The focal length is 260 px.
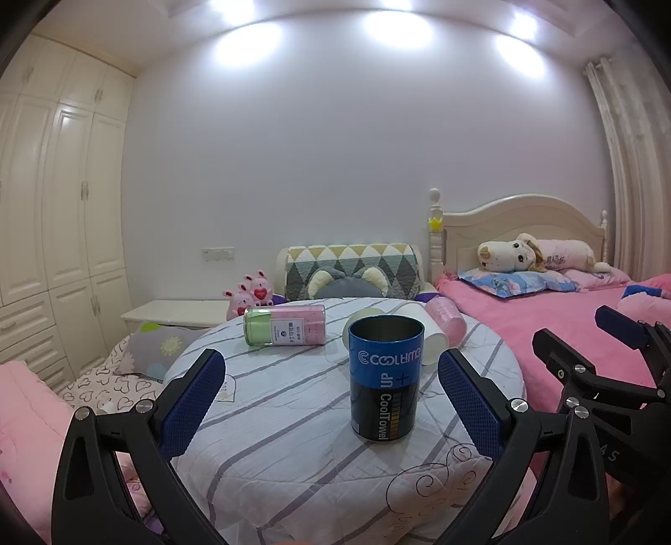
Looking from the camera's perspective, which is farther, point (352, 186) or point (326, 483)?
point (352, 186)

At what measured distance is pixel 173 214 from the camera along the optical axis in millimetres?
1476

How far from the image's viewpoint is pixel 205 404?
85mm

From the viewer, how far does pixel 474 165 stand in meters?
1.246

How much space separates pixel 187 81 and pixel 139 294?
166.5cm

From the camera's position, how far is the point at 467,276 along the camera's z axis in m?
1.239

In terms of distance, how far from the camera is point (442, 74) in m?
1.132

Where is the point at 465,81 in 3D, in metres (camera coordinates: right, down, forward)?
(0.863, -1.228, 1.123)

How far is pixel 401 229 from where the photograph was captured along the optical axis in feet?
4.492

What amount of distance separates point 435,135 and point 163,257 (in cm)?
192.3

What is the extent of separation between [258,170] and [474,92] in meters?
1.455

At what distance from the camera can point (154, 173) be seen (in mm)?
1424

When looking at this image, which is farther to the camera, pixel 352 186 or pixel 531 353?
pixel 352 186

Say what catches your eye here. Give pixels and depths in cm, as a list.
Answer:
- round table (294, 440): 20.5 cm
- patterned cushion (352, 270): 123.1 cm
- white nightstand (176, 311): 137.1 cm

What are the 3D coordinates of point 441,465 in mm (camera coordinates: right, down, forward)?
(95, 161, 160)

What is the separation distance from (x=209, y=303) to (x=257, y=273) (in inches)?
24.76

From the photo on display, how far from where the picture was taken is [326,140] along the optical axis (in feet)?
4.275

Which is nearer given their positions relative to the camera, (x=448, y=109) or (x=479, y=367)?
(x=479, y=367)
